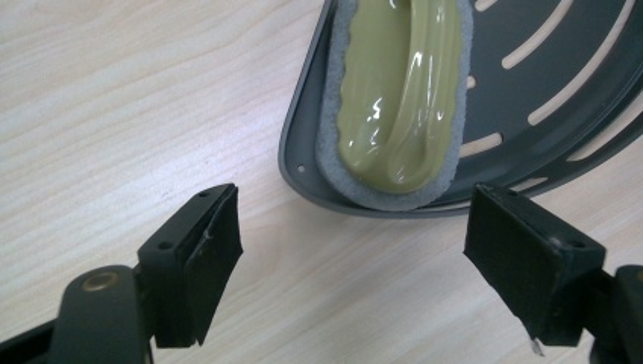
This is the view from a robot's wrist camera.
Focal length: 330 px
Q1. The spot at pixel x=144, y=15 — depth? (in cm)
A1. 18.3

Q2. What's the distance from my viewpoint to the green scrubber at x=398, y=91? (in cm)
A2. 15.7

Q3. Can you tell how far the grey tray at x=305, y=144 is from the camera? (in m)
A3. 0.181

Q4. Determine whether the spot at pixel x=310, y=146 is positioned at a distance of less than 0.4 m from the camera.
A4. Yes.

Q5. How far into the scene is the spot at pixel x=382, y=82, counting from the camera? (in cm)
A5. 15.9

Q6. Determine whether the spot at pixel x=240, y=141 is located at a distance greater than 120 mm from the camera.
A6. Yes.

